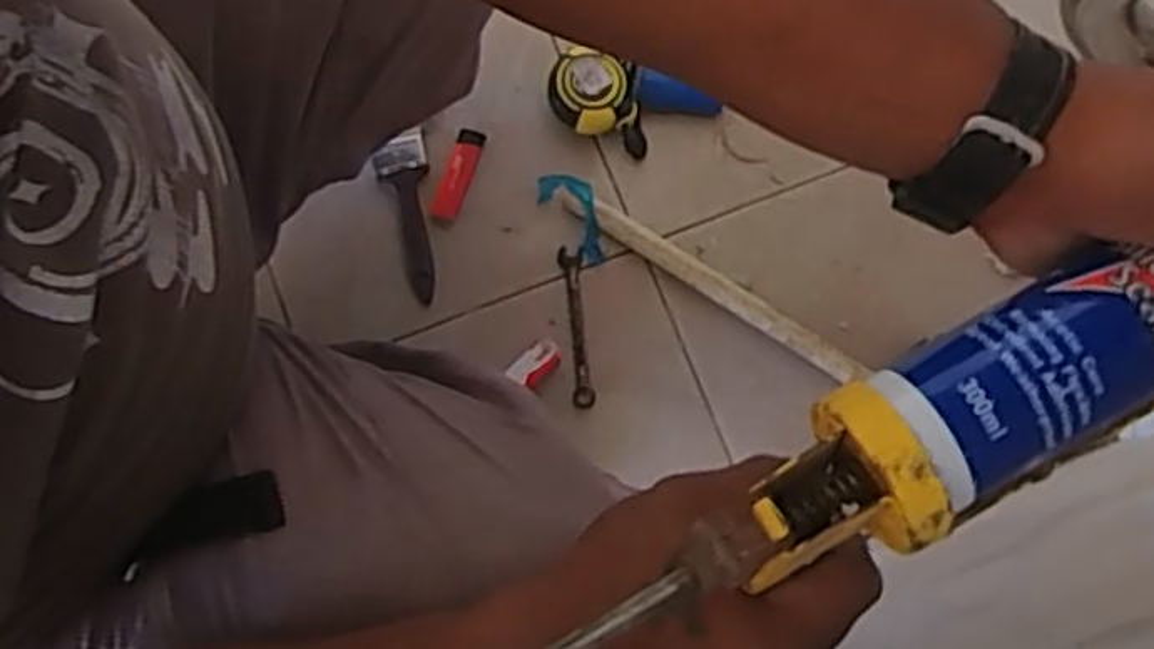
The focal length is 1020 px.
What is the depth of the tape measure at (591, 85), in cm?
87.2
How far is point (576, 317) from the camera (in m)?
0.85
